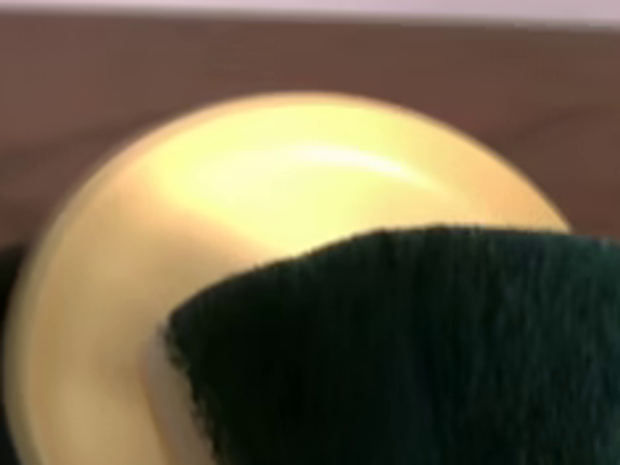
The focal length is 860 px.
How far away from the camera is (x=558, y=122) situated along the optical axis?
1.375 ft

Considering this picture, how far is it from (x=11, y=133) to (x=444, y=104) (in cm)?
18.7

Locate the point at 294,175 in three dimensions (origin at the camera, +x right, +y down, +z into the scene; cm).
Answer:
(-0.4, -1.9, 30.9)

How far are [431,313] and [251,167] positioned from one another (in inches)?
9.10

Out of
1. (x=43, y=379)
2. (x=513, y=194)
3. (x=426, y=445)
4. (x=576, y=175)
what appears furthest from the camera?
(x=576, y=175)

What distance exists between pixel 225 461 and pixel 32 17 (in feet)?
1.143

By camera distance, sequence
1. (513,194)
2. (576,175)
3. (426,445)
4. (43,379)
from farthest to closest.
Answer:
(576,175), (513,194), (43,379), (426,445)

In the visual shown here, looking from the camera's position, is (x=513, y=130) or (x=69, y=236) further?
(x=513, y=130)

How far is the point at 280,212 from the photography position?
304 mm

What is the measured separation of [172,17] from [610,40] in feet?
0.782

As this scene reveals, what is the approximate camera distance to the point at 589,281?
8.2cm

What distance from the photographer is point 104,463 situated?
0.248m

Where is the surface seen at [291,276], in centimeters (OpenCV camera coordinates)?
(-0.1, 0.4, 8.4)

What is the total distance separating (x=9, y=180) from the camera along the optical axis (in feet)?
1.093

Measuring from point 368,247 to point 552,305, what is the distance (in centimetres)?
1.9

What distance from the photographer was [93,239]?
0.920ft

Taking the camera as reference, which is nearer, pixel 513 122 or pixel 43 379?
pixel 43 379

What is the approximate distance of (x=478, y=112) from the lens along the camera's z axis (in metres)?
0.411

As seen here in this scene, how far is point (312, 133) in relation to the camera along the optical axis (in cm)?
31.3

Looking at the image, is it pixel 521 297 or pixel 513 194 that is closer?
pixel 521 297

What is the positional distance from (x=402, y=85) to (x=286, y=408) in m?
0.348

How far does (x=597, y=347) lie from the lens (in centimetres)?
7.9

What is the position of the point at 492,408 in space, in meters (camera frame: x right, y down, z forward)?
(0.017, 0.016, 0.076)
